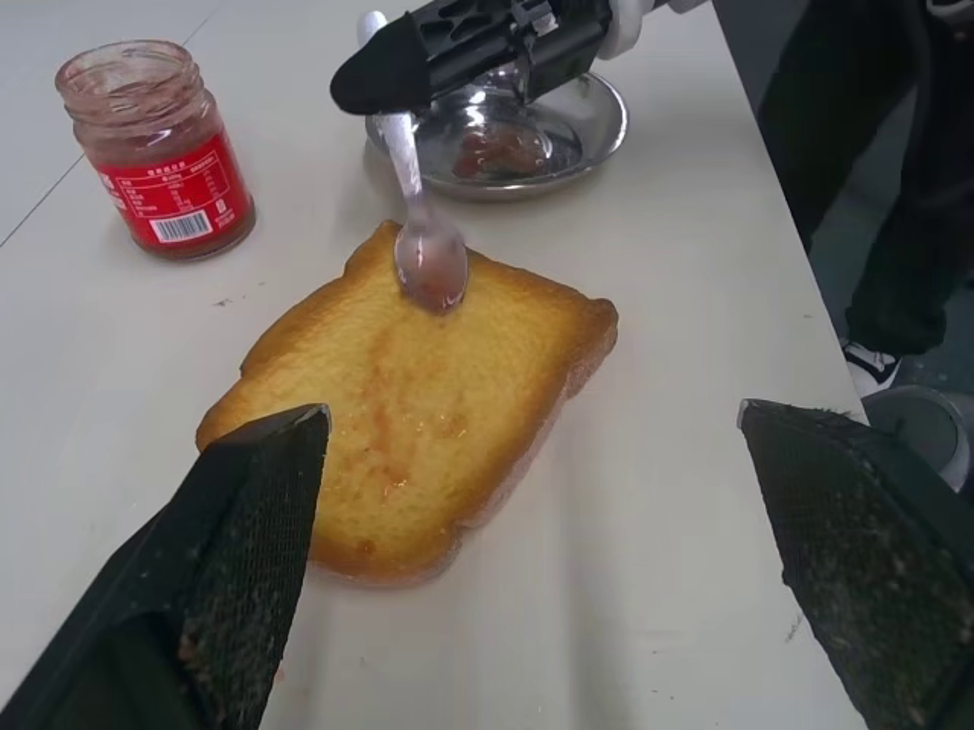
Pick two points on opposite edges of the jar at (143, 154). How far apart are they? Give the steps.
Physical span ≈ 5.2 cm
Edges: (98, 172), (222, 125)
Span in pixels = √((222 − 98)² + (172 − 125)²) = 133 px
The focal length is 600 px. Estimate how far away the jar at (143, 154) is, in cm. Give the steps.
Depth = focal length × physical span / span in pixels = 600 × 5.2 / 133 = 23.5 cm
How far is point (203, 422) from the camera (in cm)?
19.3
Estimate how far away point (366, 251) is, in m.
0.243
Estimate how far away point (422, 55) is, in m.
0.218
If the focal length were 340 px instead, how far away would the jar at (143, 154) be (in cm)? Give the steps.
Depth = focal length × physical span / span in pixels = 340 × 5.2 / 133 = 13.3 cm
